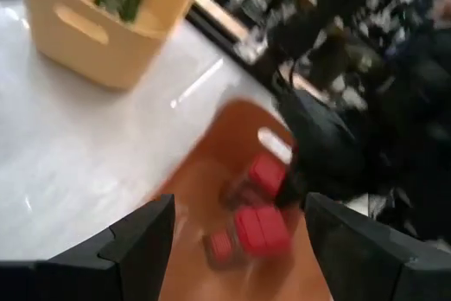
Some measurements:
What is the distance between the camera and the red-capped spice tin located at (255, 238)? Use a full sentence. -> Looking through the camera, the red-capped spice tin located at (255, 238) is about 29.2 centimetres away.
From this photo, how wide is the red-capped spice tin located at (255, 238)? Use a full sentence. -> The physical width of the red-capped spice tin located at (255, 238) comes out to 5.3 centimetres.
